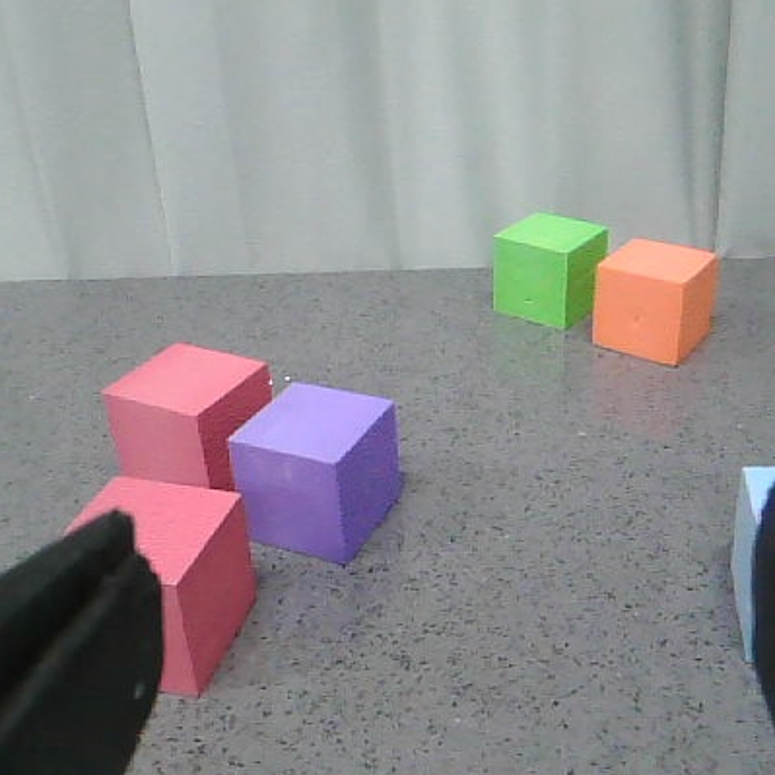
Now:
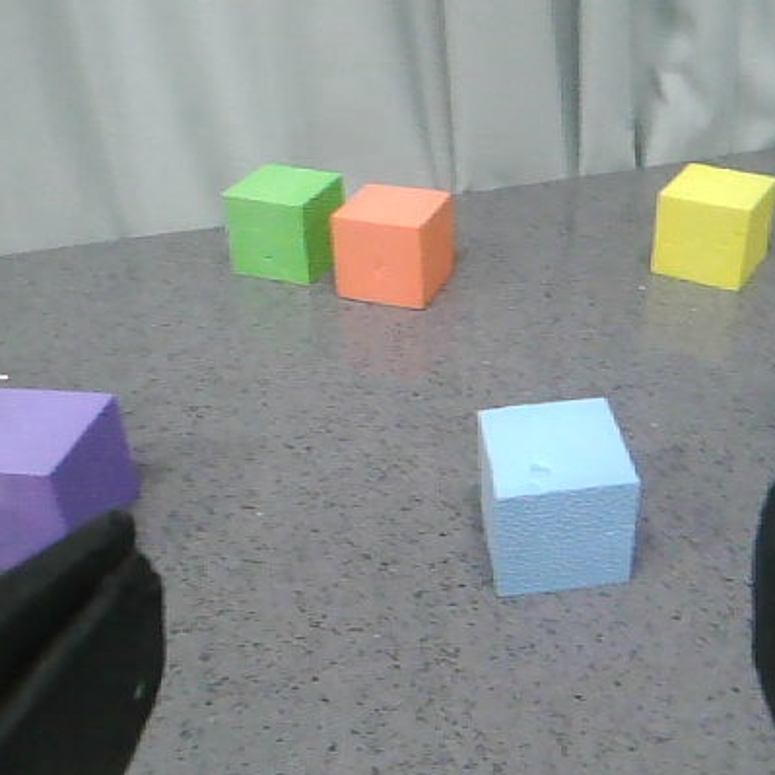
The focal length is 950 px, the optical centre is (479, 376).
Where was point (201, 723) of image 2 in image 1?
[446, 722]
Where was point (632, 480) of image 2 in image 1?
out of view
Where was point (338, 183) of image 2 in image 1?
[604, 236]
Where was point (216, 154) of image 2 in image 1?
[491, 199]
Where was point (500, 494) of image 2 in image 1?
hidden
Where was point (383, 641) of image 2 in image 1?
[625, 681]
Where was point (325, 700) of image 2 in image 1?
[565, 726]
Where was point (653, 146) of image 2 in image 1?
out of view
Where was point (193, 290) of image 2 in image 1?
[456, 322]
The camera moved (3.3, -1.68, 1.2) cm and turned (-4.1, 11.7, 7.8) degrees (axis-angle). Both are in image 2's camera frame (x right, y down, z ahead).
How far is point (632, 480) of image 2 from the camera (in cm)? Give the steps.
Match in image 1: out of view, so can't triangulate
Depth ≈ 39.0 cm
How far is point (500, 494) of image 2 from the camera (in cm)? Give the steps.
Match in image 1: hidden, so can't triangulate
Depth ≈ 38.7 cm
